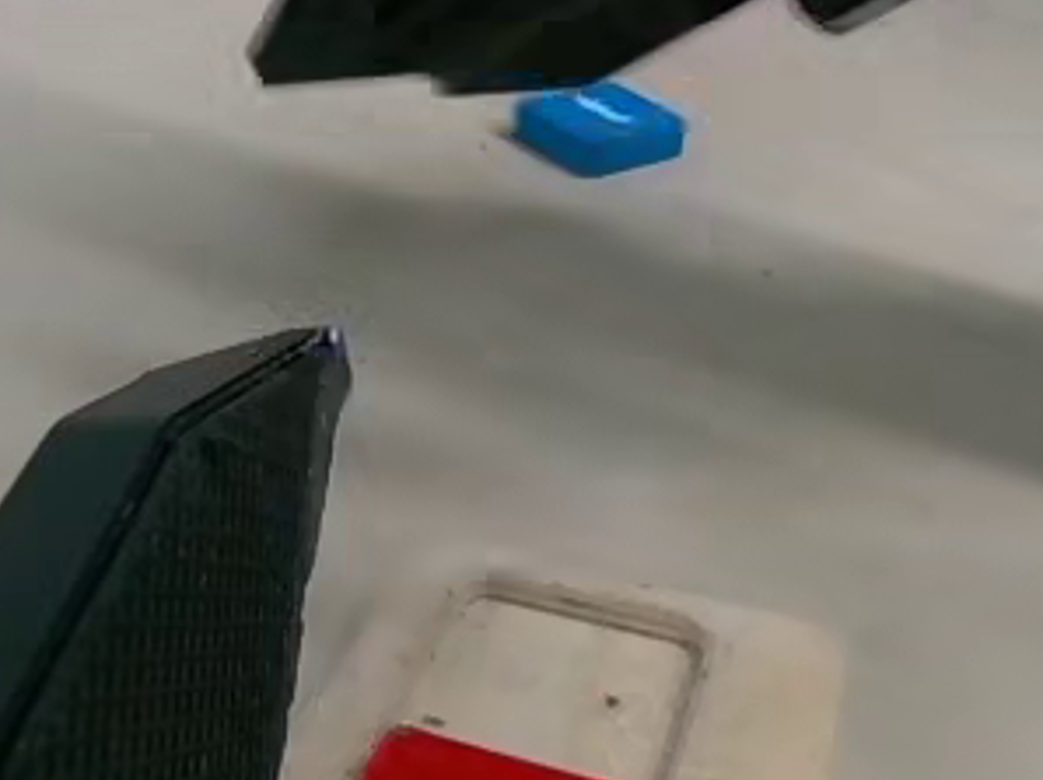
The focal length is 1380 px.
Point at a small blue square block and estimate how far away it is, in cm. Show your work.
Position in the image: (607, 127)
Edges: (521, 145), (676, 115)
Apparent span = sqrt((676 - 521)**2 + (145 - 115)**2) = 158 px
Real span ~ 3.8 cm
Distance from the camera = focal length * real span / apparent span = 1380 * 3.8 / 158 = 33.2 cm
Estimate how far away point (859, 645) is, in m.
0.20
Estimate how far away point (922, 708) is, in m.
0.19
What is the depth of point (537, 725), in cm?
17.3
